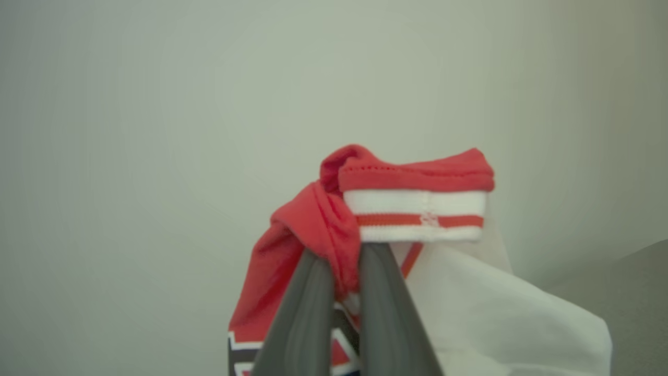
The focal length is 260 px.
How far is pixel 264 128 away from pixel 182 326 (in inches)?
20.91

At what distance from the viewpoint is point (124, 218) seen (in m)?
0.574

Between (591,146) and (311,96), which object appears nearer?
(311,96)

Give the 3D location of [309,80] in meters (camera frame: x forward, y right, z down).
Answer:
(0.556, -0.054, -0.228)

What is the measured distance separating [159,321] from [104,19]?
2.254ft

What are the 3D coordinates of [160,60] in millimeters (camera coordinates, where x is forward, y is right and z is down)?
(533, -367, -267)

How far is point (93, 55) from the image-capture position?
51.0cm

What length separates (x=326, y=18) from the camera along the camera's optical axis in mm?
528

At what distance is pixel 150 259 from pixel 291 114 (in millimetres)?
475

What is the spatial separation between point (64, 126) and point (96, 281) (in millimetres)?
355

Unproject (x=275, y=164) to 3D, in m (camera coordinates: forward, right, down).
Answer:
(0.604, -0.139, -0.052)

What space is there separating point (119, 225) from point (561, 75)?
3.797 feet

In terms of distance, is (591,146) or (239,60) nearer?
(239,60)

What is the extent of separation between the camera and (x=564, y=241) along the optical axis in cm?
75.6

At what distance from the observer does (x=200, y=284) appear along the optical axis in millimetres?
625

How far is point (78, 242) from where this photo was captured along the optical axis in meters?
0.563

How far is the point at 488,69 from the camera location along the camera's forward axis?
2.047 ft

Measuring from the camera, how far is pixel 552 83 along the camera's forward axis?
2.176 feet

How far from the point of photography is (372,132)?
2.002 ft

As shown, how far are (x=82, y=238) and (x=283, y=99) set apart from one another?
55.6 cm
